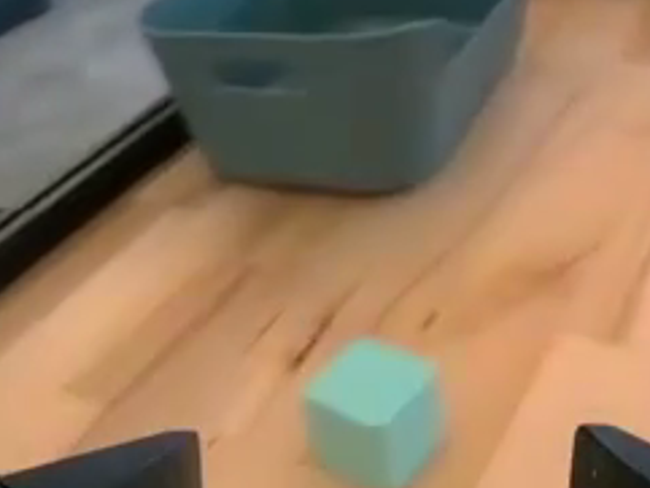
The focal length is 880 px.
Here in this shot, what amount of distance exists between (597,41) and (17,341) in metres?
0.339

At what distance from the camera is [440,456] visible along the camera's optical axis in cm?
26.3

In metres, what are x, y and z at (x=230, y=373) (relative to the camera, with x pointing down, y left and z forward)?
(0.046, 0.034, 0.309)

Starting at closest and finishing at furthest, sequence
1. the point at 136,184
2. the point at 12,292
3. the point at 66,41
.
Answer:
the point at 12,292, the point at 136,184, the point at 66,41

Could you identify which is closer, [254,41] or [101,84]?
[254,41]

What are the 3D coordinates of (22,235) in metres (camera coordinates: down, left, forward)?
(-0.003, 0.133, 0.382)

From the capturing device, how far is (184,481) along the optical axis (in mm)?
96

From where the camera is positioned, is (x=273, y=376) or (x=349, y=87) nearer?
(x=273, y=376)

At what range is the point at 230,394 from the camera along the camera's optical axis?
0.299 m

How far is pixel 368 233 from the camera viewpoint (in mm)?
368

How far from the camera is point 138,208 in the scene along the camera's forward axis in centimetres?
41.3

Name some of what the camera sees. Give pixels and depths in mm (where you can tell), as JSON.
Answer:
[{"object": "cyan cube", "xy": [373, 413], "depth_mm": 241}, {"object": "teal bin", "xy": [360, 22]}]

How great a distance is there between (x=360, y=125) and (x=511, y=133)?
0.093 metres

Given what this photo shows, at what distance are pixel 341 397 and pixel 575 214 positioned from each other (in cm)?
15.6

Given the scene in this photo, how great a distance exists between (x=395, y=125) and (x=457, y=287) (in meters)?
0.075

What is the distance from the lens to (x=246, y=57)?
357 mm

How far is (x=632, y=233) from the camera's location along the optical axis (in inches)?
13.42

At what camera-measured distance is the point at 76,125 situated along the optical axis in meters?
2.515
